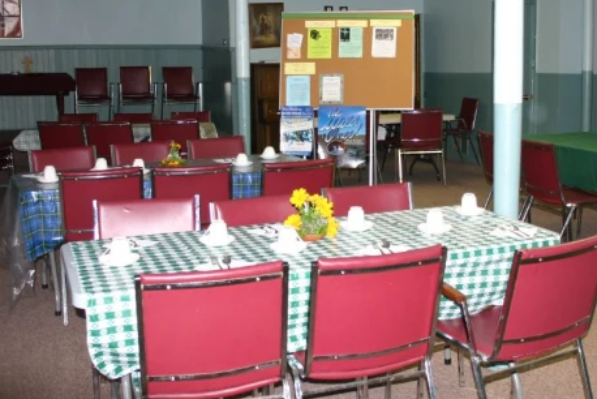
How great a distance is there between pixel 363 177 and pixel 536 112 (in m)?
2.54

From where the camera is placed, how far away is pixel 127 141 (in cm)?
763

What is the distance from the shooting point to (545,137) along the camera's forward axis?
691cm

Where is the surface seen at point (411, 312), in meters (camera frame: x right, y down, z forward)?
(0.39, 0.39, 2.73)

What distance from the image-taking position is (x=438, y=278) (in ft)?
8.87

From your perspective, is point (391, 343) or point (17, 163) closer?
point (391, 343)

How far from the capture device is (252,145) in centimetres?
1145

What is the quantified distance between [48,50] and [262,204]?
10.6 metres

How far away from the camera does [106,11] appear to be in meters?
13.4

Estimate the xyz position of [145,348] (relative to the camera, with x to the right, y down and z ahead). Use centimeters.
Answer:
(-47, 46, 252)

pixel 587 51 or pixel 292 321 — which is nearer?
pixel 292 321

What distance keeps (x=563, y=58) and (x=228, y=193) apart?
6183 millimetres

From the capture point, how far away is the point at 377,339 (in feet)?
8.93

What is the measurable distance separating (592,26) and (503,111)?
596 centimetres

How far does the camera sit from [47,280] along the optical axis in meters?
5.58

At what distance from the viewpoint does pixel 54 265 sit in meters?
5.08

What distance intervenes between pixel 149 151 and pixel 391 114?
4998mm

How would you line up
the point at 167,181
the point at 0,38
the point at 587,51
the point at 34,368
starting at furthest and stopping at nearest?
the point at 0,38 > the point at 587,51 > the point at 167,181 > the point at 34,368

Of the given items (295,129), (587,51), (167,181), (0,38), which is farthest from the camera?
(0,38)

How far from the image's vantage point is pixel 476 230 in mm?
3514

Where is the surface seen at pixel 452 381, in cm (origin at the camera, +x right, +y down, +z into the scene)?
(76, 89, 388)

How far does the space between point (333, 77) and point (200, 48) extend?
7341 mm

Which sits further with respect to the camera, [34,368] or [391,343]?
[34,368]
